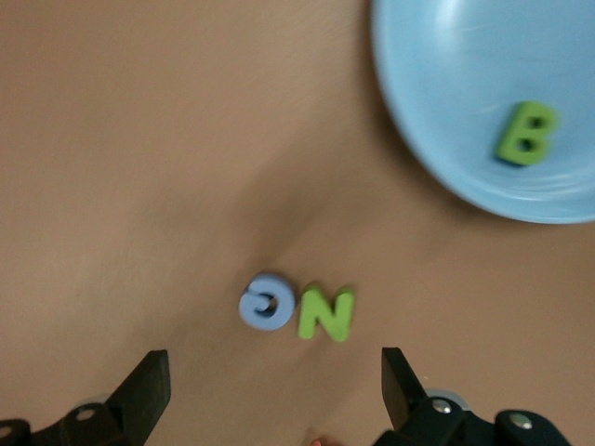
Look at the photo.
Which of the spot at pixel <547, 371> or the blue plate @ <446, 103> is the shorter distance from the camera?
The blue plate @ <446, 103>.
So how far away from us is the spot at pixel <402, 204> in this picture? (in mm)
208 mm.
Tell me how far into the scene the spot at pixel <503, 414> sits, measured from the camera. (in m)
0.10 m.
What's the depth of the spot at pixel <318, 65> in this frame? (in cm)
19 cm.
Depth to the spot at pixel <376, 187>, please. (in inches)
8 in.
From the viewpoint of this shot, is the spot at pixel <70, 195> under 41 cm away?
Yes.
